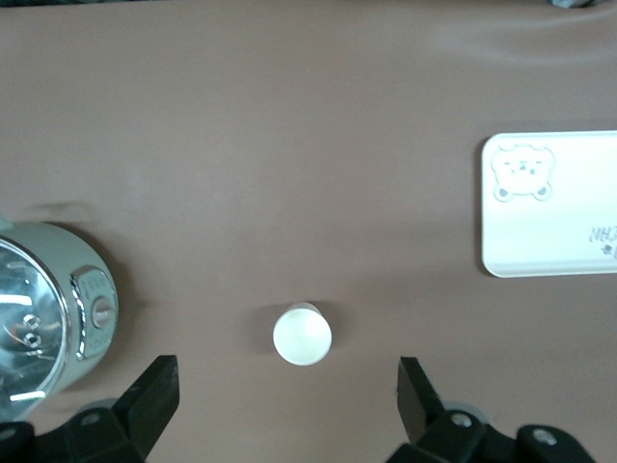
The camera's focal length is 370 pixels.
The tray at (549,242) appears at a camera distance of 58.6 cm.
The distance between the lens and point (434,122) is 57.3 cm.
The distance from the camera to point (164,338) is 58.0 cm.
Between point (463,82) and point (68,368), the more distant from the lens is point (463,82).
The camera is separated from point (460,149) by 57.6 cm.
From the tray at (549,242) to point (396,345) it is 29.2 cm.
Point (396,345) appears at a camera distance of 59.1 cm.
Point (405,204) has a depth from the camera of 57.8 cm.
